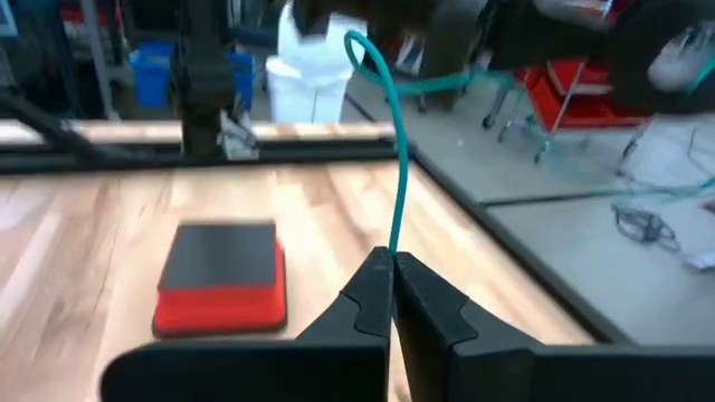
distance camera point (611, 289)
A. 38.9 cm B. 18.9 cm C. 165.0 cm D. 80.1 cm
C
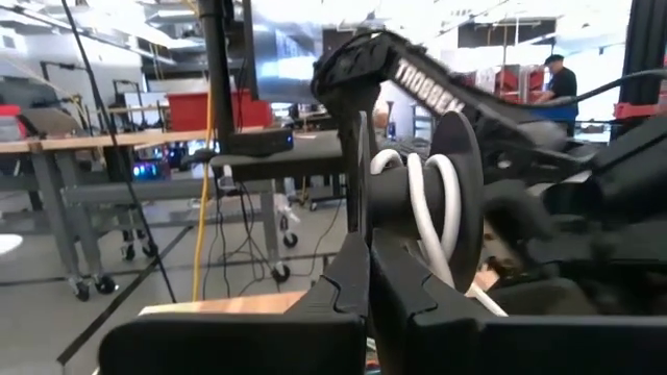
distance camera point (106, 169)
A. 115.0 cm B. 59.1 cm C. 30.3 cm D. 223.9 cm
D
